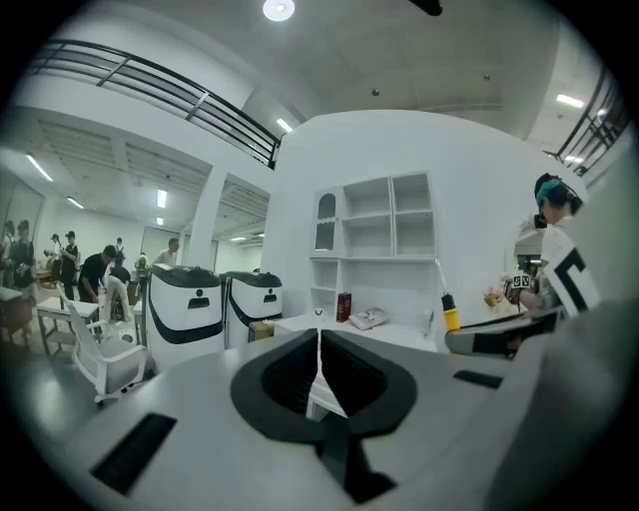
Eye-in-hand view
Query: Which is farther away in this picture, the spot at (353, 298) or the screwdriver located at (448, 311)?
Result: spot at (353, 298)
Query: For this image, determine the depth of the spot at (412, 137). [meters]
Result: 1.14
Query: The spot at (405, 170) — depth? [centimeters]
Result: 117
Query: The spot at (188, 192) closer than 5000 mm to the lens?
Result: yes
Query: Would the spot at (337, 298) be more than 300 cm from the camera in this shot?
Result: no
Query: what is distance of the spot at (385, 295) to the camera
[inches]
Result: 46
